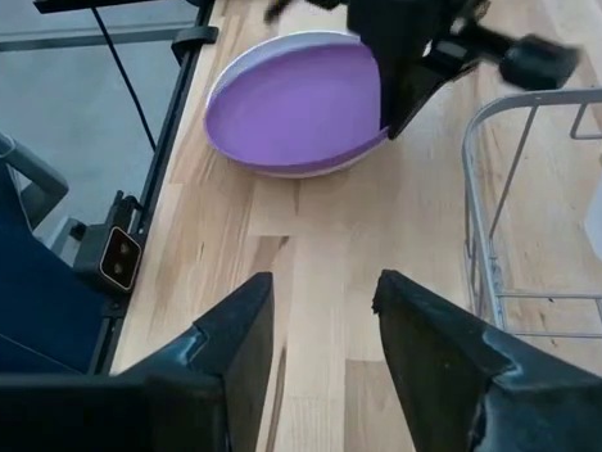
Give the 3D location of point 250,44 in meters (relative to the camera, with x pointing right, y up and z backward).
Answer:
(-0.061, 0.220, -0.501)

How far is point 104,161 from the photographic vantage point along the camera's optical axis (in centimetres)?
140.1

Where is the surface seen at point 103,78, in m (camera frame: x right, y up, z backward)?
(-0.789, 0.586, -1.629)

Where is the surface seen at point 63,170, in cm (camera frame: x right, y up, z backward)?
(-81.9, 19.3, -140.6)

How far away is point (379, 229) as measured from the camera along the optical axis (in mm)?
353

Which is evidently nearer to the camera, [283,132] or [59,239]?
[283,132]

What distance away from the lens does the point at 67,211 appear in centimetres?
131.5

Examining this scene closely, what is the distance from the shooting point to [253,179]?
1.303 feet

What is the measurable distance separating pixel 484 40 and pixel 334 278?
195mm

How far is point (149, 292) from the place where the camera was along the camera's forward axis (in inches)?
13.86

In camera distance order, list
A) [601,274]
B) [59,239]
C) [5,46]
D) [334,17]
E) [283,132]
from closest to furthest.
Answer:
[601,274] → [283,132] → [334,17] → [59,239] → [5,46]

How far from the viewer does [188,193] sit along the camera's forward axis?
400 millimetres

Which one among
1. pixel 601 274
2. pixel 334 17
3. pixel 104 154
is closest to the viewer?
pixel 601 274

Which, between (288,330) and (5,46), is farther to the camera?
(5,46)

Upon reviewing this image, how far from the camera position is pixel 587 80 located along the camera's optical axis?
1.320 ft

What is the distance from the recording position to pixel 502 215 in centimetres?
34.5

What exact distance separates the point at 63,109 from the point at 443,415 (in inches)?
71.97

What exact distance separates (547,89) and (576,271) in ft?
0.498

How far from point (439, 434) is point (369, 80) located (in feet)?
1.220

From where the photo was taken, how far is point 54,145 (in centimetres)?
147.5

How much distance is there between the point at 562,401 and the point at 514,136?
0.385m

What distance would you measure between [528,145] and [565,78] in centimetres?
15.5

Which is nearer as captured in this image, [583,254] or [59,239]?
[583,254]
